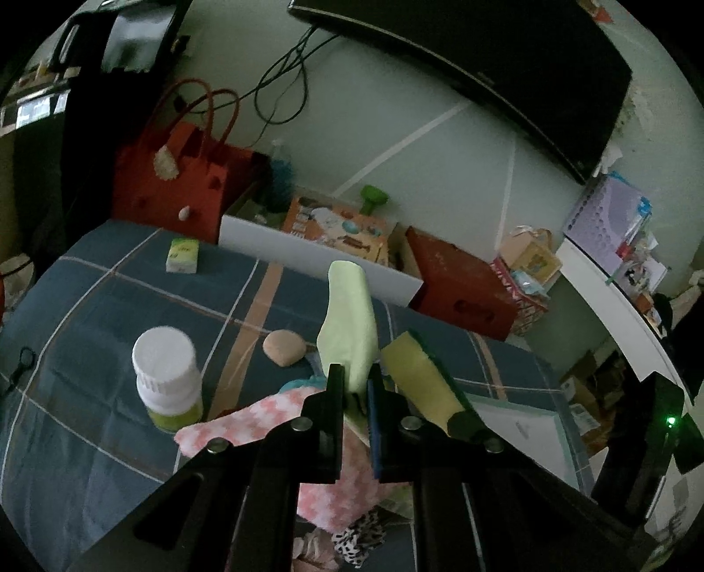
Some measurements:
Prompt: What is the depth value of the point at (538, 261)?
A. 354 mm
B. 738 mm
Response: B. 738 mm

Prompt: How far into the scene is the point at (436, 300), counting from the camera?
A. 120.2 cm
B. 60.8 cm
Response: B. 60.8 cm

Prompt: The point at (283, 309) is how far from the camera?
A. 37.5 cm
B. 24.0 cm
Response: A. 37.5 cm

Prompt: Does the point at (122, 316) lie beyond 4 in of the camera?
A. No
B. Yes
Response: B. Yes

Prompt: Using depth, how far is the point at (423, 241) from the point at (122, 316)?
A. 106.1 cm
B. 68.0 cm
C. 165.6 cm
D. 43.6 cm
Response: B. 68.0 cm

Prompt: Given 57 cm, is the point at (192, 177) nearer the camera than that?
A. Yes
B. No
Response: A. Yes

